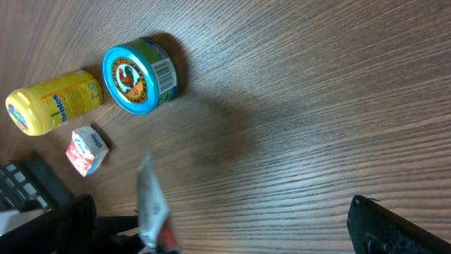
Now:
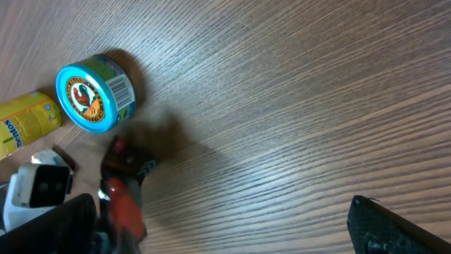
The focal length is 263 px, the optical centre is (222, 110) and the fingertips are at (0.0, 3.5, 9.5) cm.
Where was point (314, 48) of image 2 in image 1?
[376, 44]
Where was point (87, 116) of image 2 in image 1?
[130, 97]
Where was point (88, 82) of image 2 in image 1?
[134, 64]
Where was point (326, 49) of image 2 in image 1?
[389, 46]
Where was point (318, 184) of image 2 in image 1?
[361, 186]
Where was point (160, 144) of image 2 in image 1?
[196, 131]
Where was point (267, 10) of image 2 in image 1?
[328, 1]
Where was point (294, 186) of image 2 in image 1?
[333, 186]
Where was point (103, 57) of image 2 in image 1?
[149, 40]
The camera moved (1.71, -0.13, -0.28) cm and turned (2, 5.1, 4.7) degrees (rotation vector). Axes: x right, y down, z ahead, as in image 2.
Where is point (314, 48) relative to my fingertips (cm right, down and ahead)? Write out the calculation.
Match in image 1: (376, 44)
Lens distortion: small
Without the rotation = (376, 44) rotated by (-2, -5.1, -4.7) degrees = (340, 46)
Shift in x = 340 − 314 = 26 px
Pixels from centre = 340 − 222 = 118 px
Depth = (focal length × move right − pixels from centre × move ahead) / shift = (263 × 1.71 − 118 × (-0.28)) / 26 = (449.73 − (-33.04)) / 26 = 482.77 / 26 = 18.6 cm
Right of the camera = (x − centre x) × depth / focal length = (314 − 222) × 18.6 / 263 = 6.5 cm
Down from the camera = (y − centre y) × depth / focal length = (48 − 110) × 18.6 / 263 = -4.4 cm
From the fingertips = (right, down, depth) − fingertips = (6.5, -4.4, 18.6) − (0.0, 3.5, 9.5) = (6.5, -7.9, 9.1) cm
Is that point where the fingertips would close? no
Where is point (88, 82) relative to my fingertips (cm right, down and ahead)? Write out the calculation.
Match in image 1: (134, 64)
Lens distortion: small, but the parallax is too slight for a reliable depth
Estimated depth ≈ 23.9 cm
Right of the camera = (x − centre x) × depth / focal length = (88 − 222) × 23.9 / 263 = -12.2 cm
Down from the camera = (y − centre y) × depth / focal length = (82 − 110) × 23.9 / 263 = -2.5 cm
From the fingertips = (right, down, depth) − fingertips = (-12.2, -2.5, 23.9) − (0.0, 3.5, 9.5) = (-12.2, -6.0, 14.4) cm
Is that point where the fingertips would close? no
